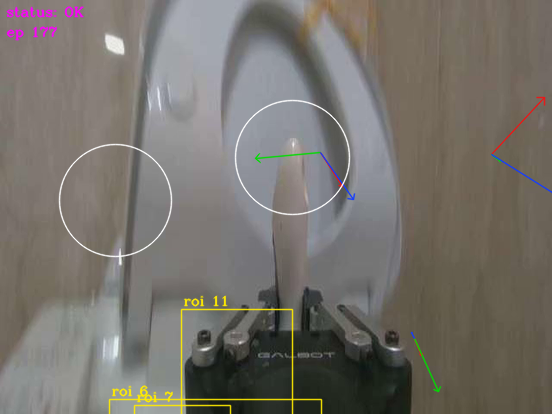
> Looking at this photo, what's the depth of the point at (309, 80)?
474 mm
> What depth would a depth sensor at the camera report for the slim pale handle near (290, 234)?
157 mm
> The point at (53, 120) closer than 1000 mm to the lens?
yes
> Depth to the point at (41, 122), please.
490 mm
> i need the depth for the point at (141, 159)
272 mm
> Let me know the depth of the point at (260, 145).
416 mm
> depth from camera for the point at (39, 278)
477 mm
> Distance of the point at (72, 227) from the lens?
498 mm
